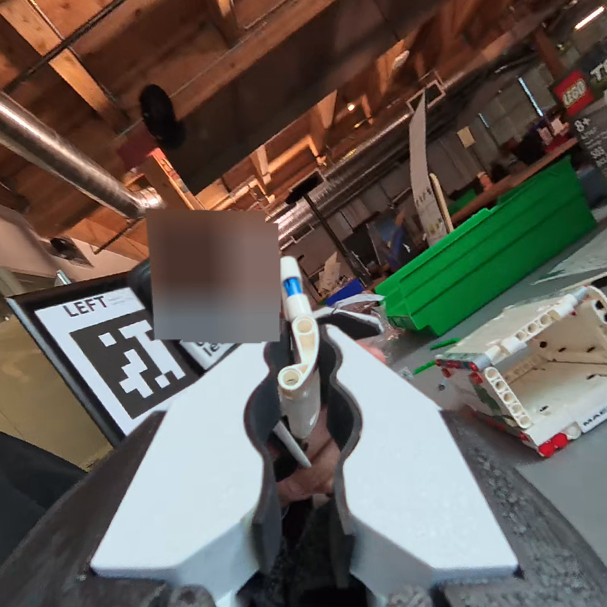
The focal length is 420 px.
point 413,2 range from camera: 14 ft
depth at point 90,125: 14 ft
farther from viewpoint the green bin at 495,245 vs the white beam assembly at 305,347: The green bin
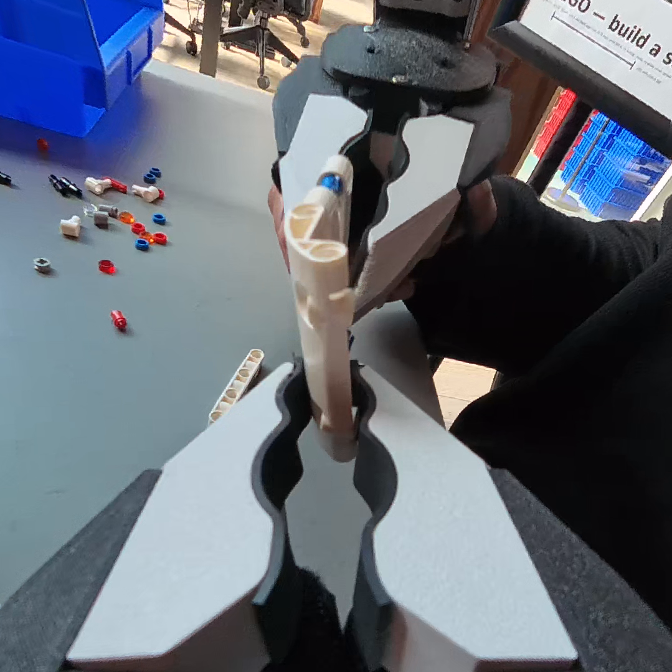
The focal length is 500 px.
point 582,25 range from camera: 2 ft
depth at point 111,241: 1 ft
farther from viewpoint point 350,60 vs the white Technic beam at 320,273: Point 350,60
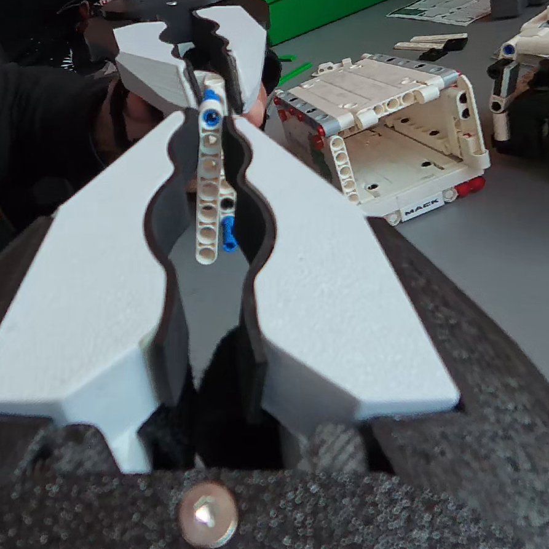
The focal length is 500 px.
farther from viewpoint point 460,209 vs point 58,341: Point 460,209
